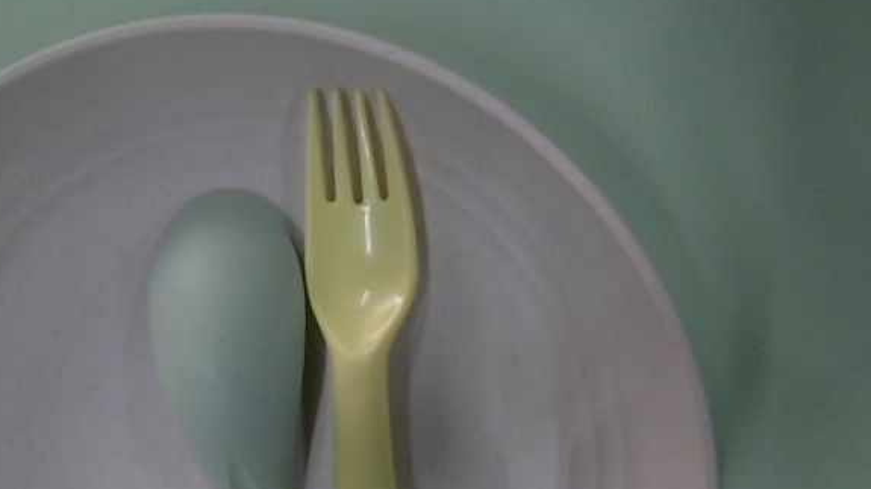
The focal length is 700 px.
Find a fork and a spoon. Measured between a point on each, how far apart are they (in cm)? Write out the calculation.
Fork: at (361, 232), depth: about 15.7 cm
Spoon: at (226, 305), depth: about 15.4 cm
Gap across the image: about 3.3 cm
Depth gap = 15.7 - 15.4 = 0.3 cm
Total distance = sqrt(gap across the image^2 + depth gap^2) = sqrt(3.3^2 + 0.3^2) = 3.3 cm
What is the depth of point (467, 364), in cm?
16.4
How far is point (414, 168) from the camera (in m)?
0.156
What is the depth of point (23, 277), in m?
0.164
